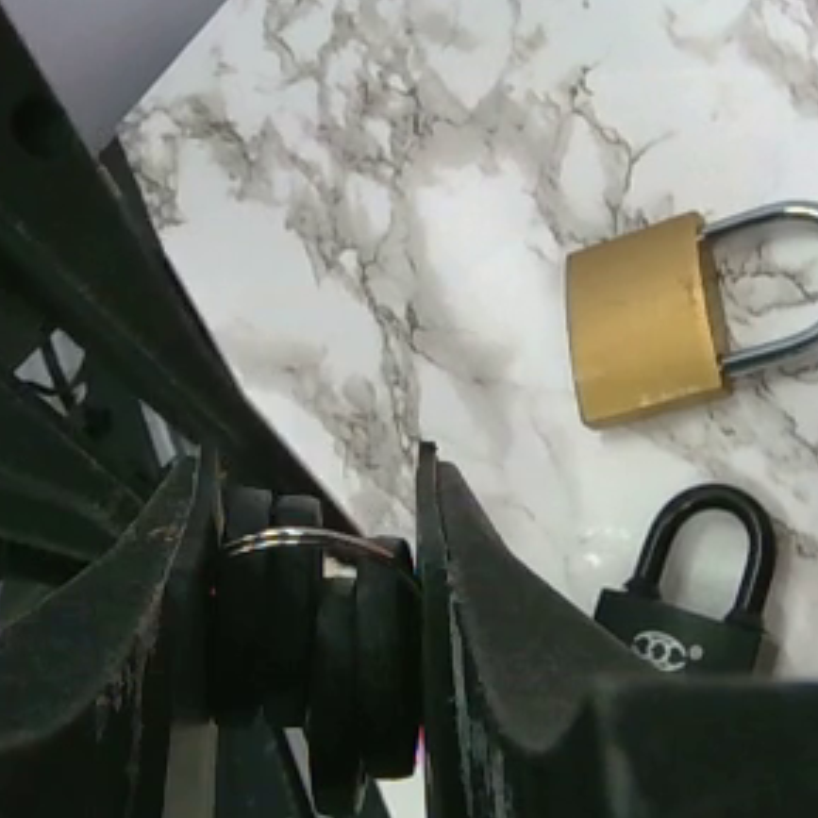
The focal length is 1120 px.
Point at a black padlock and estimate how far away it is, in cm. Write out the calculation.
Location: (686, 643)
Edges: (646, 542), (761, 623)
Size in pixels = √((761 - 646)² + (623 - 542)²) = 141 px
Physical size ≈ 4.3 cm
Distance from the camera = focal length × physical size / size in pixels = 1120 × 4.3 / 141 = 34.2 cm
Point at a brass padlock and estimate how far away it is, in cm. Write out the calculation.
Location: (646, 329)
Edges: (693, 214), (735, 376)
Size in pixels = √((735 - 693)² + (376 - 214)²) = 167 px
Physical size ≈ 5.8 cm
Distance from the camera = focal length × physical size / size in pixels = 1120 × 5.8 / 167 = 38.9 cm
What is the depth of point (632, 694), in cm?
3.5
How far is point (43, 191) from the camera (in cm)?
15.4
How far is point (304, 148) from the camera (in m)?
0.549
